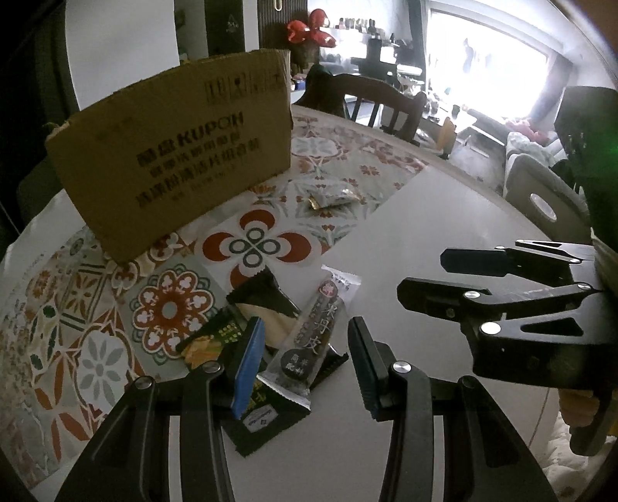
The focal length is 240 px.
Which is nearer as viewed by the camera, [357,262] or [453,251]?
[453,251]

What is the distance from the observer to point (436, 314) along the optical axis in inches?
4.01

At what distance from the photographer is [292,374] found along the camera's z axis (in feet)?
0.376

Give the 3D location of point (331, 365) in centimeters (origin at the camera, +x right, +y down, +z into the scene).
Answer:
(1.6, 6.5, 14.0)

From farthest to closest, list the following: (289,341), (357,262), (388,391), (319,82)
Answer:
(319,82)
(357,262)
(289,341)
(388,391)

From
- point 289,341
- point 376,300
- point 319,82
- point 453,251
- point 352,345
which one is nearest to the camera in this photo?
point 352,345

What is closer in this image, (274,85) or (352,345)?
(352,345)

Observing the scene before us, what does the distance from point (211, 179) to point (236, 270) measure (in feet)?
0.319

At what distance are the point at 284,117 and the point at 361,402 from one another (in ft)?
0.869

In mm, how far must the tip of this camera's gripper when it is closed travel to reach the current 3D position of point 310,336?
8

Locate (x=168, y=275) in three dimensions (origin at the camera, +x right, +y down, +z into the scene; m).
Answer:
(-0.121, 0.012, 0.185)

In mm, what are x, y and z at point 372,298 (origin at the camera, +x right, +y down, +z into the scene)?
(50, 27, 175)

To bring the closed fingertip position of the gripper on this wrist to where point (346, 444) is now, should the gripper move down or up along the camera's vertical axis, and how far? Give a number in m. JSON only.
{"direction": "down", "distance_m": 0.076}

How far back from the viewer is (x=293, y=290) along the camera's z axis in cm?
17.9

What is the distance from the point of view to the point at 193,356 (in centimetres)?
13.5

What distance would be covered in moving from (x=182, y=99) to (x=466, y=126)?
2.394 m

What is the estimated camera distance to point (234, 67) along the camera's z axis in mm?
143

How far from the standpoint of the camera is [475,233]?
0.222 meters

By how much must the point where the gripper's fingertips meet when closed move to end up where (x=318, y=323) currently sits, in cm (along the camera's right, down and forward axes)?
(0.8, 0.1, 0.8)

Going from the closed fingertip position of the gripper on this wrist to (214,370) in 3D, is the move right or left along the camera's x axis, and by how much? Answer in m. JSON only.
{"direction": "left", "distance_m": 0.033}

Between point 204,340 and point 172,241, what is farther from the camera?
point 172,241

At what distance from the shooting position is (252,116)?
191mm

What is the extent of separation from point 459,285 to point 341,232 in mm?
132

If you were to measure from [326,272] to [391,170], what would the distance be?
0.192 metres

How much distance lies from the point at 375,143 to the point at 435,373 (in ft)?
1.118

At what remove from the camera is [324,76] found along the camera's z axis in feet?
1.742

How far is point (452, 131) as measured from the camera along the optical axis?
129.7 cm
